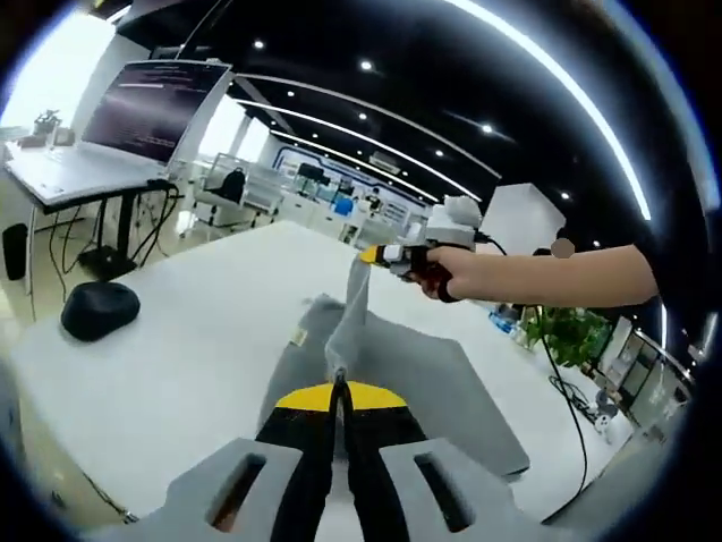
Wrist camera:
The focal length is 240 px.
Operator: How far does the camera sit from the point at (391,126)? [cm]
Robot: 410.0
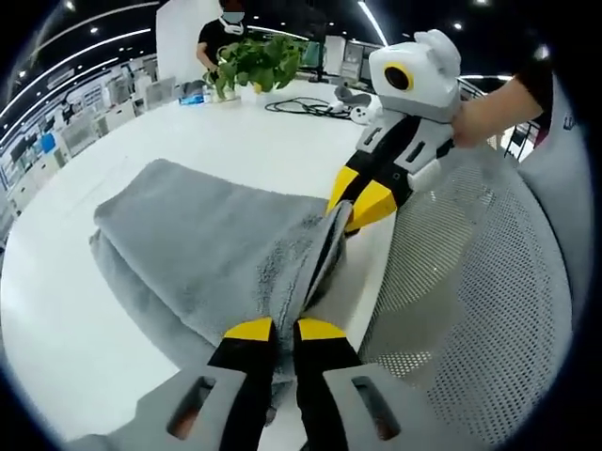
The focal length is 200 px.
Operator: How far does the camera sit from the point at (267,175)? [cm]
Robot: 30.9
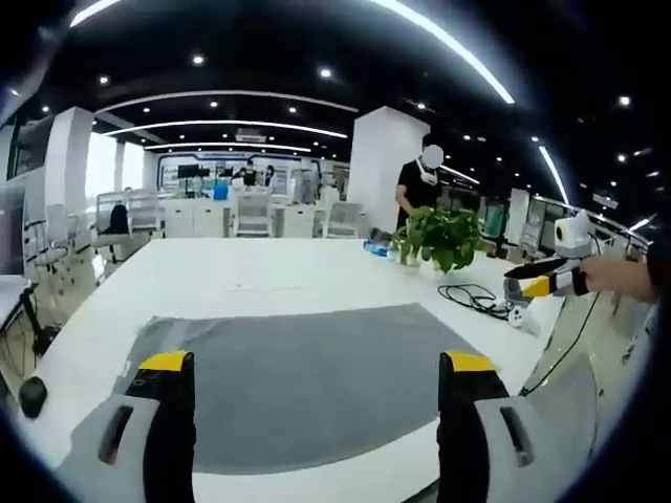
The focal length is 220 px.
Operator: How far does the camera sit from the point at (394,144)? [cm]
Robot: 315.3
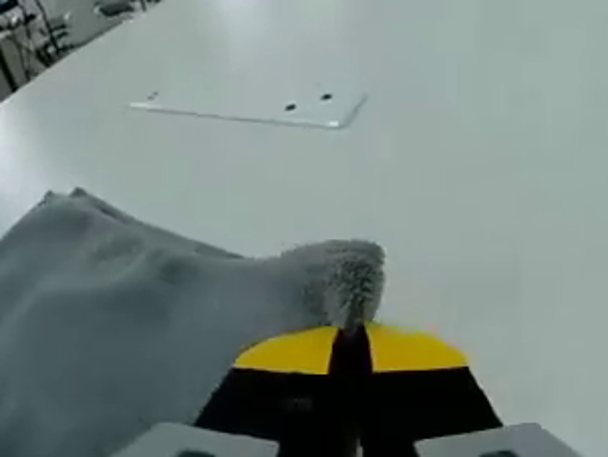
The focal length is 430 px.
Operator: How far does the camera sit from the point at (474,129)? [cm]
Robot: 28.4
